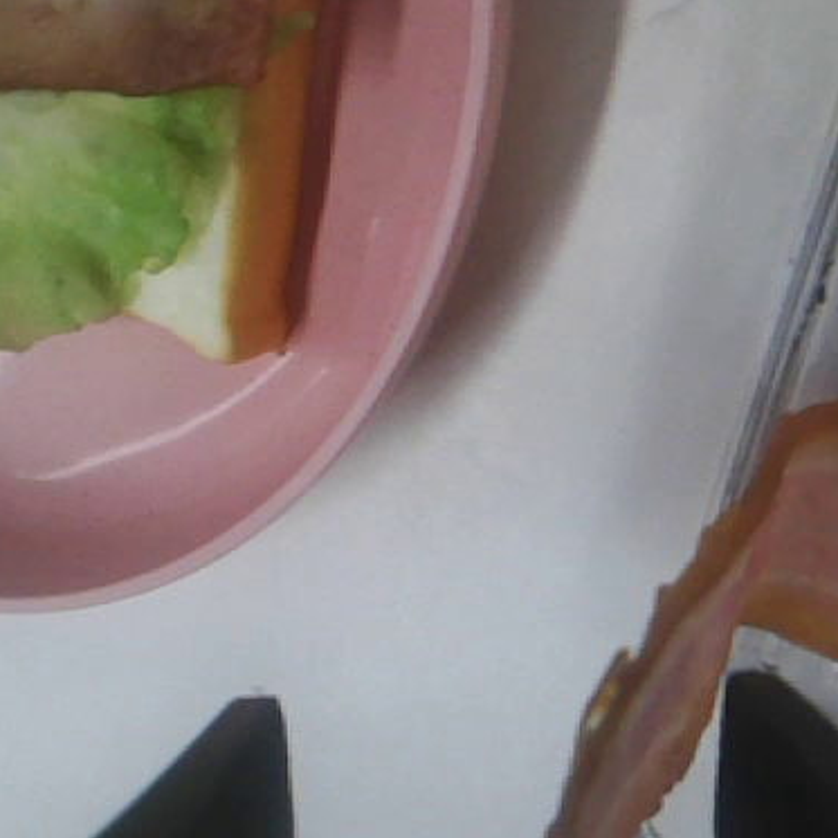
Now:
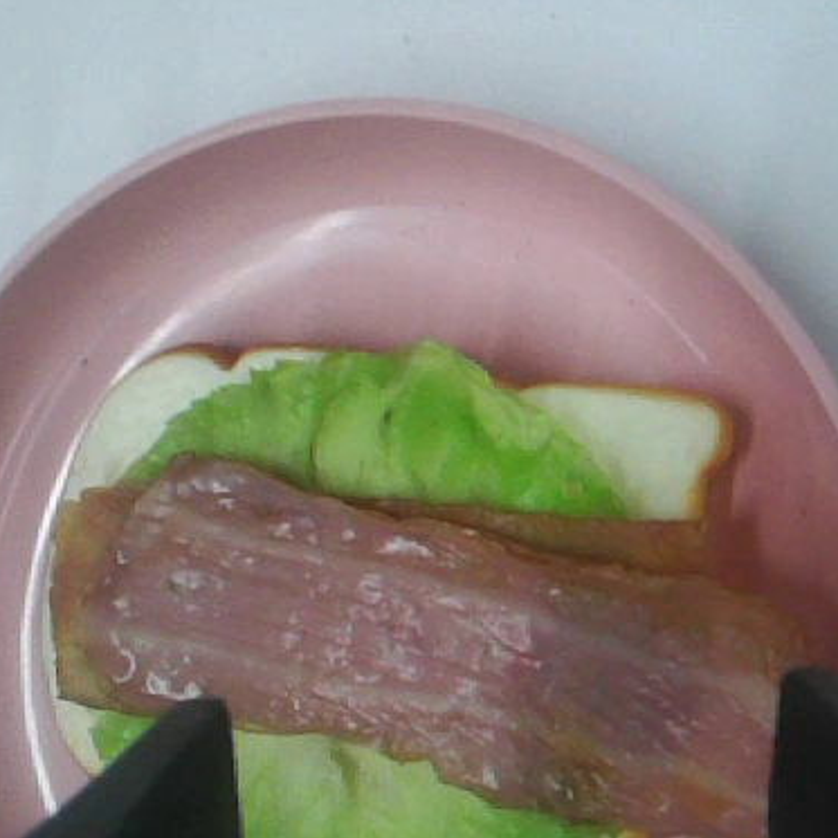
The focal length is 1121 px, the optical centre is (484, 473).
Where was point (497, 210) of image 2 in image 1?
out of view
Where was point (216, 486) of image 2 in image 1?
out of view
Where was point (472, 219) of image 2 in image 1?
out of view
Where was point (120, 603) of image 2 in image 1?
out of view
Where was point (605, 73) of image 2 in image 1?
out of view
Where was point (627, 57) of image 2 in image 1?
out of view
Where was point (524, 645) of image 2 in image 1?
out of view
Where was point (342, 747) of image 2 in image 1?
out of view
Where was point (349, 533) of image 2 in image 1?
out of view
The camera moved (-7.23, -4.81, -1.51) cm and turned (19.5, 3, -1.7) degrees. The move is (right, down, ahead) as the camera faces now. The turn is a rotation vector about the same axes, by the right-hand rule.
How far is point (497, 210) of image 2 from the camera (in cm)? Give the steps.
Match in image 1: out of view, so can't triangulate
Depth by eye ≈ 21.5 cm
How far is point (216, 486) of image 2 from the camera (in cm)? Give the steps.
Match in image 1: out of view, so can't triangulate
Depth by eye ≈ 21.1 cm
